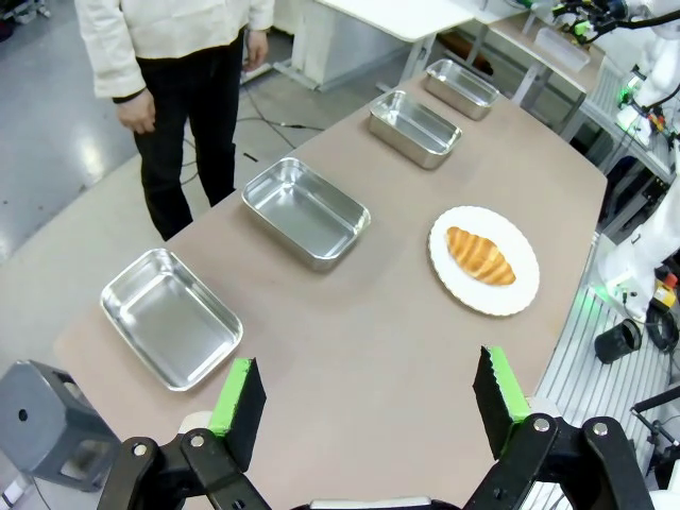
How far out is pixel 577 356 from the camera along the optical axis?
77.4 centimetres

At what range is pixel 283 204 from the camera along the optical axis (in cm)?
62.9

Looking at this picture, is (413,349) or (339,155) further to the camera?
(339,155)

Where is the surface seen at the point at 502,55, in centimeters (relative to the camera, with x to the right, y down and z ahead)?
(144.3, -182.4, 289.0)

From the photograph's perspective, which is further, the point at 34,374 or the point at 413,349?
the point at 34,374

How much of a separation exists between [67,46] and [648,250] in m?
3.638

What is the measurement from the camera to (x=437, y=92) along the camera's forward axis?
88.9 cm

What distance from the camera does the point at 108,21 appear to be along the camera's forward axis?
52.4 centimetres

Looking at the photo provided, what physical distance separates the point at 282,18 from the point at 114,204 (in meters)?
1.732

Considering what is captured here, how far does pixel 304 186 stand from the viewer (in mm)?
636

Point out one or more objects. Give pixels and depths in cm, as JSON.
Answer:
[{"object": "table", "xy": [352, 352], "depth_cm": 53.6}, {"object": "white plate", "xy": [515, 303], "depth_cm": 61.3}, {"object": "bread", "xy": [479, 257], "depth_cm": 62.1}]

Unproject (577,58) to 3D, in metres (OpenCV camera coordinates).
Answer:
(1.092, -0.927, 1.362)

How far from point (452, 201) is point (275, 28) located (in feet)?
8.138

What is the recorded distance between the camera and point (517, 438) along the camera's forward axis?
0.085 meters

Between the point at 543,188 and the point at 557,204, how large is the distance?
0.050 m

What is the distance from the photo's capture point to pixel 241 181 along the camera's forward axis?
5.832 ft

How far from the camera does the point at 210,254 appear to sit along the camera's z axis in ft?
1.857

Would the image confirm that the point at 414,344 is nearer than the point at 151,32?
Yes
